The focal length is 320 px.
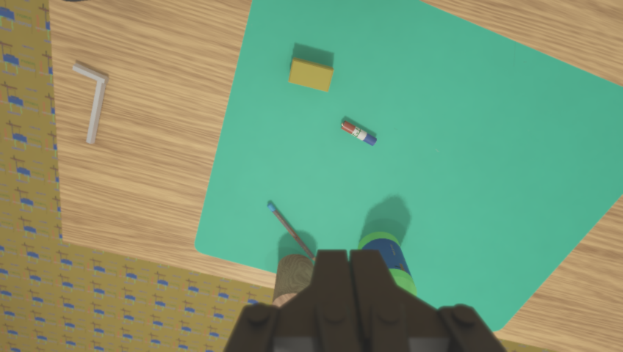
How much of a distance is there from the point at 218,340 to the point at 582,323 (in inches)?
71.99

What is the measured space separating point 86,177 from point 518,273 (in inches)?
24.04

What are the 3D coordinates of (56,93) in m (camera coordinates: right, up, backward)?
(-0.286, 0.093, -0.356)

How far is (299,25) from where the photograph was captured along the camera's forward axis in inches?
12.78

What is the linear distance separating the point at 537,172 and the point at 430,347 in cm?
42.3

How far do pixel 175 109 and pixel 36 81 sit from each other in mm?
1284

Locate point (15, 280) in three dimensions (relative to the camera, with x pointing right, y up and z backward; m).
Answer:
(-1.562, -0.552, -1.671)

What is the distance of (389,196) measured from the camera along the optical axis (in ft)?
1.350

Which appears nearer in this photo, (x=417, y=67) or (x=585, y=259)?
(x=417, y=67)

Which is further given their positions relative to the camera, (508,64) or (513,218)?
(513,218)

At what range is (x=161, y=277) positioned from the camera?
1656 mm

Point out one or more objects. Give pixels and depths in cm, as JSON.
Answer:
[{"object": "hex key", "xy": [96, 100], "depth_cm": 35.1}, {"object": "pencil", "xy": [290, 230], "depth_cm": 42.8}, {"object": "cylinder", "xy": [292, 277], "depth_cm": 41.1}, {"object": "battery", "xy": [358, 133], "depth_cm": 36.3}, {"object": "block", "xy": [311, 74], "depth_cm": 32.4}]

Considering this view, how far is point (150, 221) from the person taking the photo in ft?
1.413

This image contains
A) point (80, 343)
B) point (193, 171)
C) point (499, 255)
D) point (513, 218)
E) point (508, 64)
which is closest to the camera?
point (508, 64)

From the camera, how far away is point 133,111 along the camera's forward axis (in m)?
0.364

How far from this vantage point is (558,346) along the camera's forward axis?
536 millimetres

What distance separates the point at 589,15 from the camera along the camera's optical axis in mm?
320

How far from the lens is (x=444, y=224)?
0.429 m
